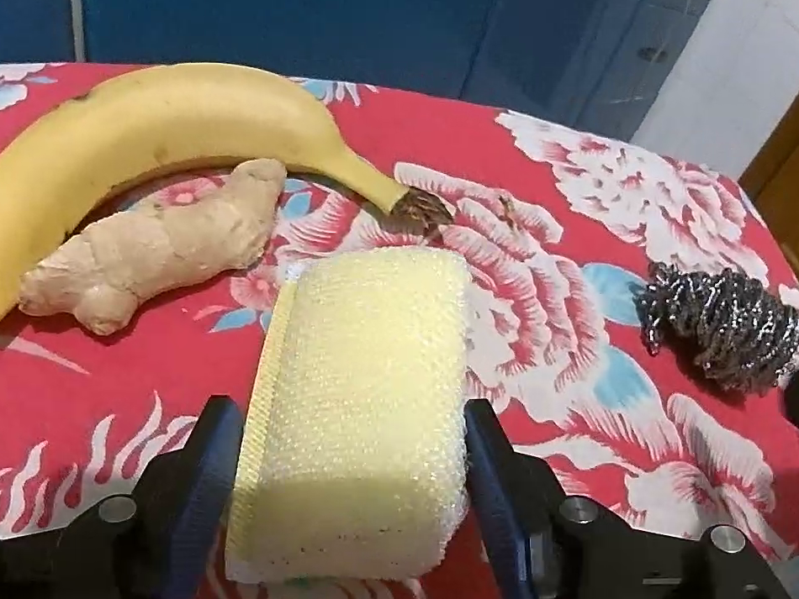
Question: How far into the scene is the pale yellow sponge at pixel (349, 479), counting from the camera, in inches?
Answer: 4.0 in

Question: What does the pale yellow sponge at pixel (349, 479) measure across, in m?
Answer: 0.050 m

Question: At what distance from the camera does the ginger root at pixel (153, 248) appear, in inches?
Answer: 5.2 in

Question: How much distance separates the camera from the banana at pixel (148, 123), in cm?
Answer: 15.2 cm

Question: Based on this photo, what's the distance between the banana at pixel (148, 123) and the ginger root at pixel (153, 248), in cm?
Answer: 4.7 cm

